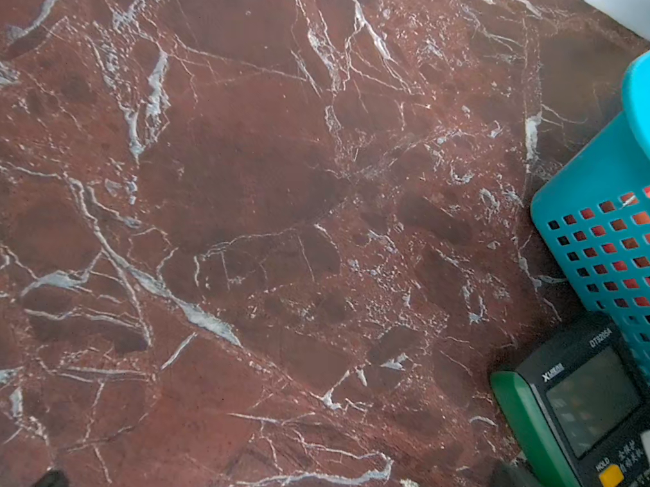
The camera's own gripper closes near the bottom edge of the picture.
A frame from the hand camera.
Forward distance along the tool axis, fingertips to the multimeter at x=577, y=403? Roughly is fine. 11 cm
How far is the multimeter at x=577, y=403 displaced sideways from the gripper fingers? Roughly is fine. right 16 cm
